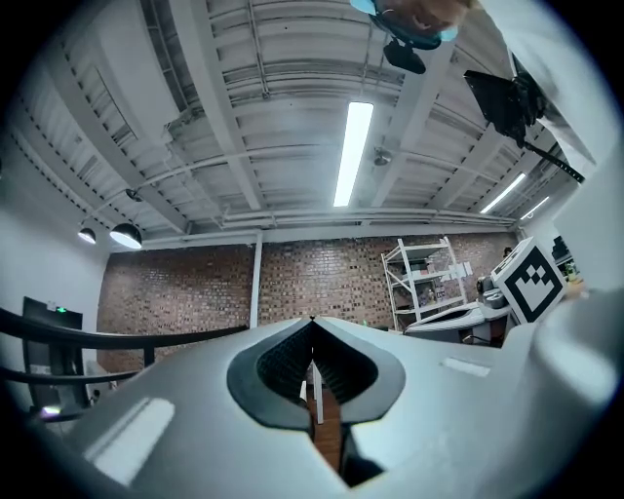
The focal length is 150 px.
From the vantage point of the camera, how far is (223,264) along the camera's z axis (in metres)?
2.389

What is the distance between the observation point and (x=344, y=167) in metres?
1.254

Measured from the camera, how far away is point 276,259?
2450mm

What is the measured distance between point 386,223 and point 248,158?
2651 millimetres

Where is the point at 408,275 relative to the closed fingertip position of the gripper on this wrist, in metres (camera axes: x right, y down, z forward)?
(1.259, 0.307, 1.602)

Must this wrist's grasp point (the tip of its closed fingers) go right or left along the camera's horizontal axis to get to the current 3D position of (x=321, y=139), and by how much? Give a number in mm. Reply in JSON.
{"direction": "right", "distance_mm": 109}

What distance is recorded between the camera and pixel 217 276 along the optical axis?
2.305 m

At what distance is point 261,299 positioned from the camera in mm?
2178

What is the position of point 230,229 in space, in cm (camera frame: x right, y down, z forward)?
(-153.5, -35.2, 257.8)

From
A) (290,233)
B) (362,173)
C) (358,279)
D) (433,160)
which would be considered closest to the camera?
(433,160)

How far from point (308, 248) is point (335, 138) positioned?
1698 millimetres

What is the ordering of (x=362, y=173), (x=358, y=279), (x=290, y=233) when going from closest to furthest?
(x=362, y=173)
(x=358, y=279)
(x=290, y=233)

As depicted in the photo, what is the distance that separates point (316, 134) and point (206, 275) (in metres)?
2.794

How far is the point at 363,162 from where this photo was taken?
5.986 ft

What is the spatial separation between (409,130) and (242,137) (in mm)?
1817

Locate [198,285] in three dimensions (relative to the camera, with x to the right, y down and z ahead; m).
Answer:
(-2.033, 0.670, 2.226)

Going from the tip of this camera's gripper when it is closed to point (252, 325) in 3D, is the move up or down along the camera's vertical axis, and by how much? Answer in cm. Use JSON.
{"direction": "down", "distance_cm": 106.0}

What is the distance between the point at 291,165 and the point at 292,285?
177.6cm

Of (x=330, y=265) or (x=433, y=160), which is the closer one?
(x=433, y=160)

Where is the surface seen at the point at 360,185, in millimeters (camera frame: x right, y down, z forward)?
(797, -1021, 2233)

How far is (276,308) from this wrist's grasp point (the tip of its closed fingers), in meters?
2.271

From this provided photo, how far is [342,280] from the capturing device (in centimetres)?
230.8

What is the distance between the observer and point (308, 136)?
1482 mm

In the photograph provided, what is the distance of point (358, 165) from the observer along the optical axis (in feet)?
4.044

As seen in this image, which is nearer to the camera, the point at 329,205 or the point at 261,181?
the point at 261,181

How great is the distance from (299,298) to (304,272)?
0.429 meters

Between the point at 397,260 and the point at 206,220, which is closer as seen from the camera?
the point at 397,260
